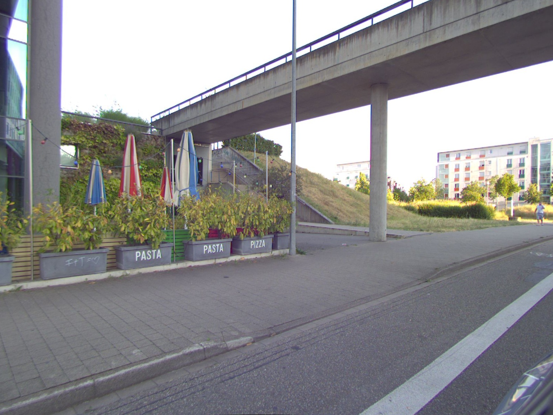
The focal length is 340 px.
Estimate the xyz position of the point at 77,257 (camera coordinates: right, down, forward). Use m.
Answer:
(-3.35, 0.80, 5.62)

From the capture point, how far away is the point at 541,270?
7911 millimetres

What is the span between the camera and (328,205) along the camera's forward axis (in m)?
22.8

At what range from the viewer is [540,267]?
826 centimetres

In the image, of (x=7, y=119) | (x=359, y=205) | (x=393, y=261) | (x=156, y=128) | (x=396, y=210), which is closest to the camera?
(x=393, y=261)

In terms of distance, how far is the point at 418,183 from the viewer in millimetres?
72772

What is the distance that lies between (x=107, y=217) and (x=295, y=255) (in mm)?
4593

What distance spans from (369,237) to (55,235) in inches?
413

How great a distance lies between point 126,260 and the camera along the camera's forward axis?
6.21 m

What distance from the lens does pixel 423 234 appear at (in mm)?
14412

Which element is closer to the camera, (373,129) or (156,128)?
(373,129)

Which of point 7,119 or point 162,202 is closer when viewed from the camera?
point 162,202

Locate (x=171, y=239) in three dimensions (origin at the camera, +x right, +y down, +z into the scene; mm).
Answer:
(-2273, 672, 7355)

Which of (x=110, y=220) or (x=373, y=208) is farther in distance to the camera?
(x=373, y=208)

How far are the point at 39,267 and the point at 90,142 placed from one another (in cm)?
1453

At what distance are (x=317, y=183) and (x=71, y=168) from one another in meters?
17.7

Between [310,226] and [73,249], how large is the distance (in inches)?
486

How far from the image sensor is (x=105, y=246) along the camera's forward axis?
246 inches

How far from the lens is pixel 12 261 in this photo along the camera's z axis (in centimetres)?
502

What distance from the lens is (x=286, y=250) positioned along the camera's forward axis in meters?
9.18

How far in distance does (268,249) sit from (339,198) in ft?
60.0

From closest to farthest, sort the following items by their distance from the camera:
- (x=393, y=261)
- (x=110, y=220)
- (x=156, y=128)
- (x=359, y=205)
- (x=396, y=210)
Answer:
1. (x=110, y=220)
2. (x=393, y=261)
3. (x=156, y=128)
4. (x=359, y=205)
5. (x=396, y=210)

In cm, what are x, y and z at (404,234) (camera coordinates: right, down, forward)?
(498, 102, 1371)
